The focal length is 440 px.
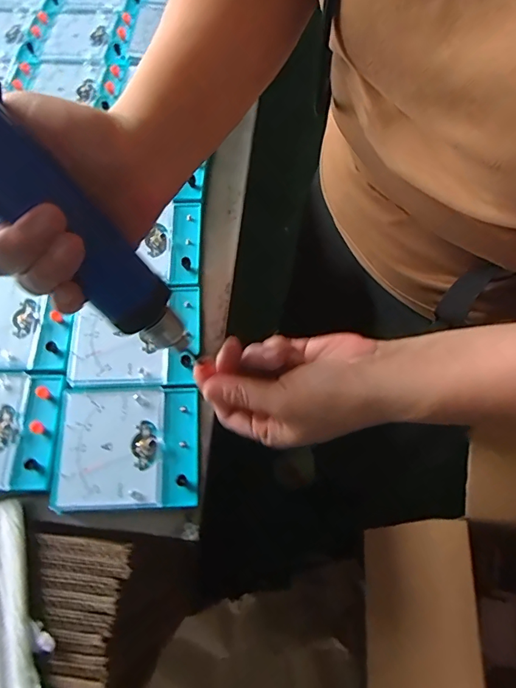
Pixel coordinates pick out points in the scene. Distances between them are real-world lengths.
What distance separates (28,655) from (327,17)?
17.47 inches

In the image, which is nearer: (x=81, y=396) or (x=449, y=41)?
(x=449, y=41)

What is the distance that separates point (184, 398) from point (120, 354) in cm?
7.1

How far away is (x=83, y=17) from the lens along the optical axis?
0.579m

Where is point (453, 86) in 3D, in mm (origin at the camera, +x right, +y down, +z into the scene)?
(86, -114, 204)

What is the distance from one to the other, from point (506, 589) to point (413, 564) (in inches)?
23.14

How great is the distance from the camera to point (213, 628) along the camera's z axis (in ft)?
2.715

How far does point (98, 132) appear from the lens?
0.225m

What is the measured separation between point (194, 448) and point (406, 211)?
0.250 meters

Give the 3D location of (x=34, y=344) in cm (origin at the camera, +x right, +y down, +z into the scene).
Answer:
(-20.4, 0.1, 39.3)

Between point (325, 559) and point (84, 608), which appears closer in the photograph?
point (84, 608)

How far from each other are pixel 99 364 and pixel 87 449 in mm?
75

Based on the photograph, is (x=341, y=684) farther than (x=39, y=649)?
Yes

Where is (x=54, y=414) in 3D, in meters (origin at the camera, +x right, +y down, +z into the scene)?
(-0.174, 0.061, 0.368)

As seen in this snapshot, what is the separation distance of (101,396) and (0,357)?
0.102m

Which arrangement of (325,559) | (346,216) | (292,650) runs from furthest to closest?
(325,559) → (292,650) → (346,216)

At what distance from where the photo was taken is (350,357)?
0.926 ft

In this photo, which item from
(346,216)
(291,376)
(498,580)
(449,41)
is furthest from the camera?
(498,580)

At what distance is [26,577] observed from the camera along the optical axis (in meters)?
0.333

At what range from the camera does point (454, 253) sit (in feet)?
1.091

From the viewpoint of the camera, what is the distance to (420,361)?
0.901ft

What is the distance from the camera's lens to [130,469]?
1.151 ft

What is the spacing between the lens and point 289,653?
0.708m
